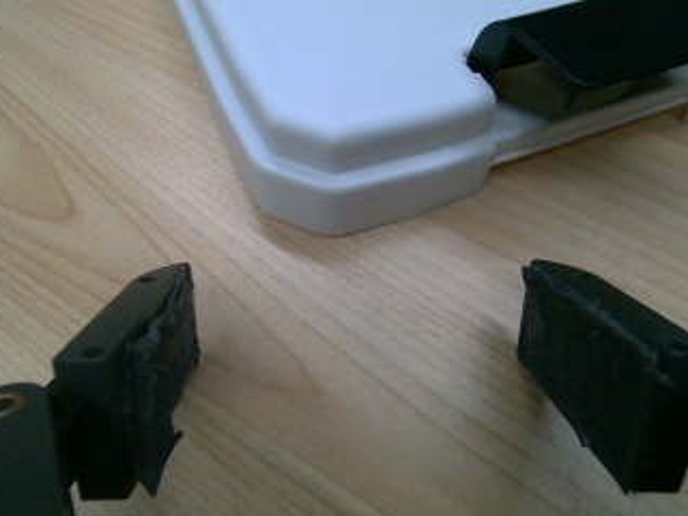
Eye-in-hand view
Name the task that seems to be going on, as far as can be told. Possibly reaching for the white plastic object
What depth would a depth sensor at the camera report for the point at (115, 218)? 12.0cm.
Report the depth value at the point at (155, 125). 13.6cm.
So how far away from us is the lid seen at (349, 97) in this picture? 10.4cm.
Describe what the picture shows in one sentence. Two black gripper fingers are held apart over a light wood-grain surface, in front of a white plastic object with a cut-off corner and a black piece attached.
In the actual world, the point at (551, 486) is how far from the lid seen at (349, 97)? 9.1cm.
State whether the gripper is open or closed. Open
